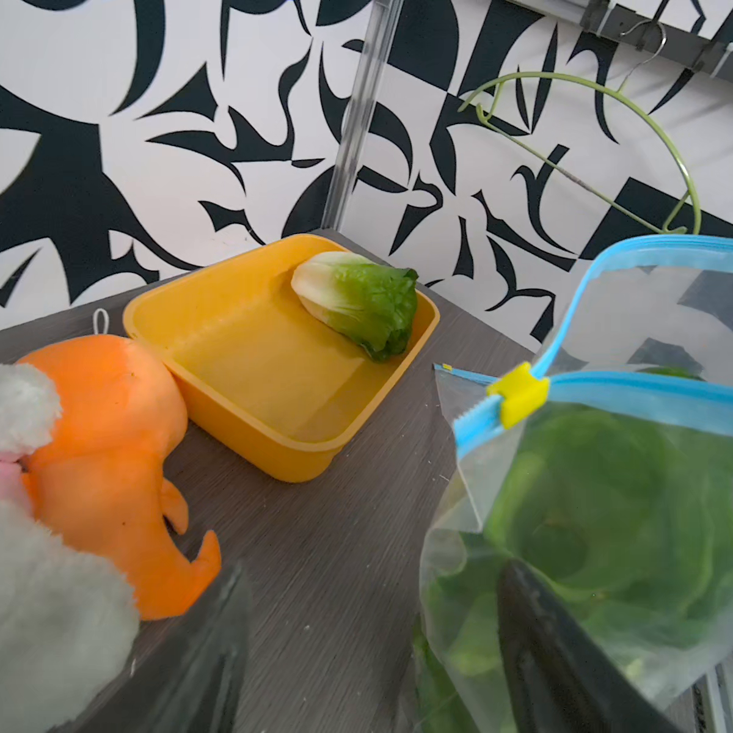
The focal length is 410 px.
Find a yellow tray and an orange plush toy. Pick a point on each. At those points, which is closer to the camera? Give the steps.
Yellow tray: pixel (280, 385), depth ≈ 46.6 cm
Orange plush toy: pixel (105, 497), depth ≈ 25.5 cm
Depths: 25.5 < 46.6
Answer: orange plush toy
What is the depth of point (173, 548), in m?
0.275
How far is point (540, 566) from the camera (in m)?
0.164
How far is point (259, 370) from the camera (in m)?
0.472
